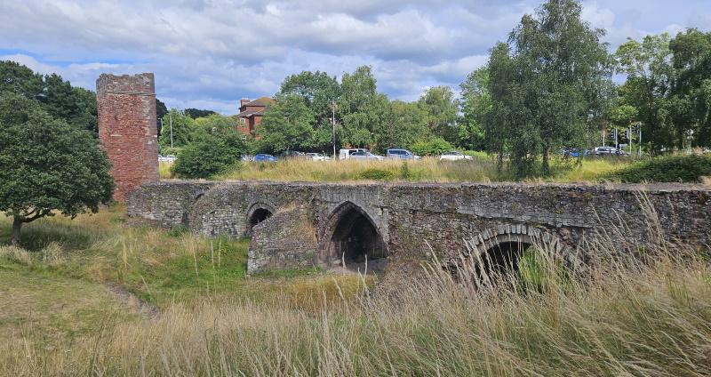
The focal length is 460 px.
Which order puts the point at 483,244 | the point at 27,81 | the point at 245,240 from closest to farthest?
1. the point at 483,244
2. the point at 245,240
3. the point at 27,81

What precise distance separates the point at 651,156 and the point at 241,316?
1748 centimetres

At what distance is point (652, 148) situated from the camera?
20078mm

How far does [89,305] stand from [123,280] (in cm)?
286

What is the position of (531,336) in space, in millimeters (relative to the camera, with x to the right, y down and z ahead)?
(1139, 960, 2996)

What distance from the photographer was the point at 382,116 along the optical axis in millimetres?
39656

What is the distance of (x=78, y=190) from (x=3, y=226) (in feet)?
18.3

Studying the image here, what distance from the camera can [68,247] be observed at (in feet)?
50.1

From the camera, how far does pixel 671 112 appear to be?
18.2 meters

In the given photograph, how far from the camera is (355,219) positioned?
16297 millimetres

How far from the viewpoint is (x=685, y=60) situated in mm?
18625

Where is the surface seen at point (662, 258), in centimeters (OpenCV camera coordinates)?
(222, 51, 334)

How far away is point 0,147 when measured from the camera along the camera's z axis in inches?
535

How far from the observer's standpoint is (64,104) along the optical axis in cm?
3928

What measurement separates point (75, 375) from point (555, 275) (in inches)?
146

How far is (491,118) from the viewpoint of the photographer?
15.6 m

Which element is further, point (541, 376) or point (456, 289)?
point (456, 289)

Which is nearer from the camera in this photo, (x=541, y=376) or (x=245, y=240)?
(x=541, y=376)

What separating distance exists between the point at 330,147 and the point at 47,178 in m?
27.7

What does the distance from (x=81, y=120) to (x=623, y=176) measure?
41056 millimetres

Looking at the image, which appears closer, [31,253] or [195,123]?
[31,253]

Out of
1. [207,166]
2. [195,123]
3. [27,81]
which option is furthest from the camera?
[195,123]

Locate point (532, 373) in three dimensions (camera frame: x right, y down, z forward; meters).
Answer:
(0.91, 0.95, 2.38)
